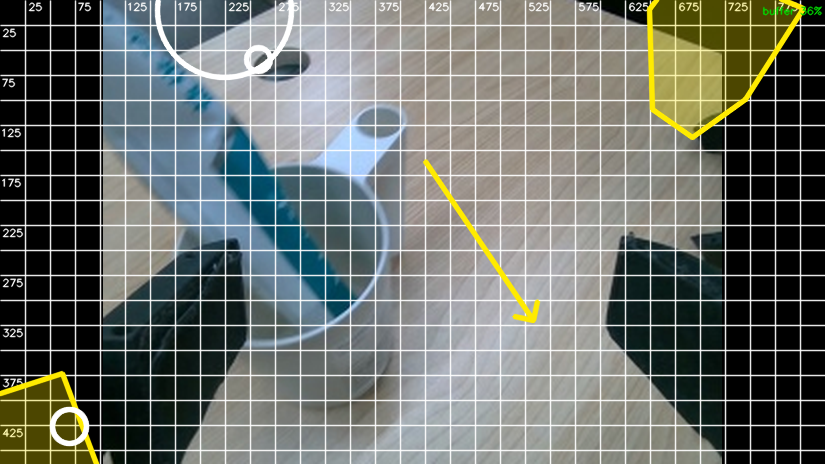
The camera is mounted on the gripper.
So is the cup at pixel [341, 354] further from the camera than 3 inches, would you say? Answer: yes
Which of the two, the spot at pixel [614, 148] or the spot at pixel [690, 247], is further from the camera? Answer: Comparing the spot at pixel [614, 148] with the spot at pixel [690, 247], the object at greater depth is the spot at pixel [614, 148].
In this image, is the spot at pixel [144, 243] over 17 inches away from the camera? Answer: no
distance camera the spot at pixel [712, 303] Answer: From where the picture was taken, the spot at pixel [712, 303] is about 2.9 inches away.
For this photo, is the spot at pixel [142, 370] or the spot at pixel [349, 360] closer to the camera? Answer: When the spot at pixel [142, 370] and the spot at pixel [349, 360] are compared by distance to the camera, the closer is the spot at pixel [142, 370].
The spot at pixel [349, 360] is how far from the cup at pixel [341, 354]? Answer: The cup at pixel [341, 354] and the spot at pixel [349, 360] are 0.4 inches apart.
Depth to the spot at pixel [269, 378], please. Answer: From the lens, the spot at pixel [269, 378] is about 6.6 inches away.
